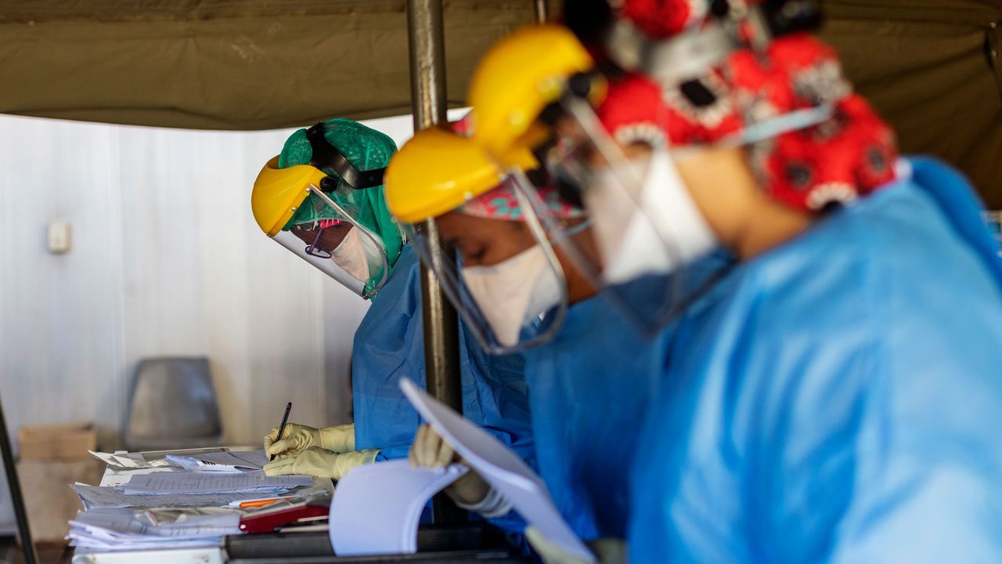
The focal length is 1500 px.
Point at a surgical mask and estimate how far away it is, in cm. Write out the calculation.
Position in the image: (646, 221)
Opposite edges: (621, 170), (670, 272)
Size in the image = sqrt((670 - 621)^2 + (272 - 170)^2) = 113 px
Real size ≈ 10.7 cm
Depth = focal length * real size / size in the image = 1500 * 10.7 / 113 = 142.0 cm
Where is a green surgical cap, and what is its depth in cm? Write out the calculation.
Position in the image: (349, 198)
Opposite edges: (325, 121), (394, 262)
Size in the image = sqrt((394 - 325)^2 + (262 - 121)^2) = 157 px
Real size ≈ 23.7 cm
Depth = focal length * real size / size in the image = 1500 * 23.7 / 157 = 226.4 cm
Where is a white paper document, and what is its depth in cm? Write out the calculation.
Position in the image: (146, 500)
Opposite edges: (74, 489), (258, 496)
Size in the image = sqrt((258 - 74)^2 + (496 - 489)^2) = 184 px
Real size ≈ 24.8 cm
Depth = focal length * real size / size in the image = 1500 * 24.8 / 184 = 202.2 cm
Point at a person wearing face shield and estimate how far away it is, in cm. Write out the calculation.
Position in the image: (383, 275)
Opposite edges: (306, 131), (501, 525)
Size in the image = sqrt((501 - 306)^2 + (525 - 131)^2) = 440 px
Real size ≈ 65.7 cm
Depth = focal length * real size / size in the image = 1500 * 65.7 / 440 = 224.0 cm
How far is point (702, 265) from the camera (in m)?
1.43
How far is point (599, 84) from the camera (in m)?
1.39
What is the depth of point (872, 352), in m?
1.32
